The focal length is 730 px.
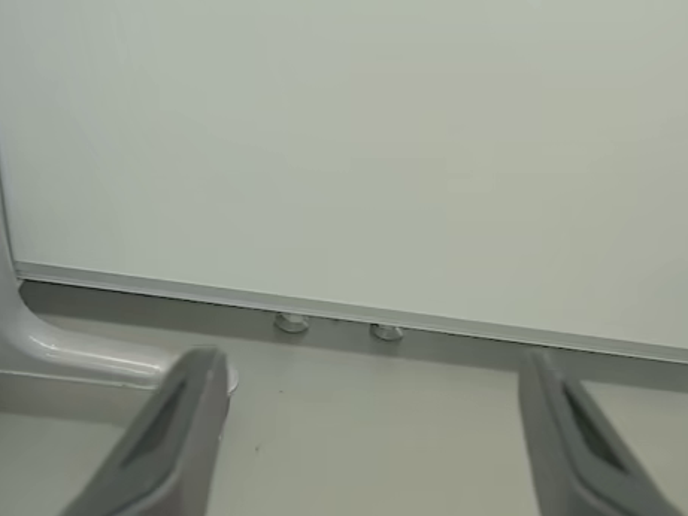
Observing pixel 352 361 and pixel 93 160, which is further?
pixel 352 361

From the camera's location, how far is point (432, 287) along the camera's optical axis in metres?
0.75

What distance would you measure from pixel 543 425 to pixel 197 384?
0.153 feet

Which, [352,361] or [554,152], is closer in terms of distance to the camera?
[554,152]

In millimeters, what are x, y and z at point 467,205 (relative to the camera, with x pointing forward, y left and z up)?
(693, -118, 50)

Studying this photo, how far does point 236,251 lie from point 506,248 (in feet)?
0.87

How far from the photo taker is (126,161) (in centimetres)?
66.4

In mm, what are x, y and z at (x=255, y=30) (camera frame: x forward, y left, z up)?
(602, 69, 181)

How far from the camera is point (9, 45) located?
605 millimetres

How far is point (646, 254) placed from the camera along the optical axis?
726 millimetres

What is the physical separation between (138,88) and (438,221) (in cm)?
29.3

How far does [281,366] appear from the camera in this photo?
0.79 metres

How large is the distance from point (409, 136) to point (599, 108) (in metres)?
0.17

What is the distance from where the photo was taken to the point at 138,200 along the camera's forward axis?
68.7 centimetres

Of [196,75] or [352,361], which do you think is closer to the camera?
[196,75]

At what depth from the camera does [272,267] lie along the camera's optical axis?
72.9cm

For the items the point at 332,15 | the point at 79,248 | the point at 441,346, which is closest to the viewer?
the point at 332,15

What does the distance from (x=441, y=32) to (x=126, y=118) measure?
0.903ft

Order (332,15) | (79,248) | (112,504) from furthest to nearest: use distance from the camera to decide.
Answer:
(79,248), (332,15), (112,504)

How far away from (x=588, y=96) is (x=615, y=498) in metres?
0.61

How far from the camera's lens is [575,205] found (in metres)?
0.69

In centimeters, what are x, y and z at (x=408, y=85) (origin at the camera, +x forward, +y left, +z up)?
(62.8, -5.5, 14.4)

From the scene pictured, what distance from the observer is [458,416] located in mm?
760
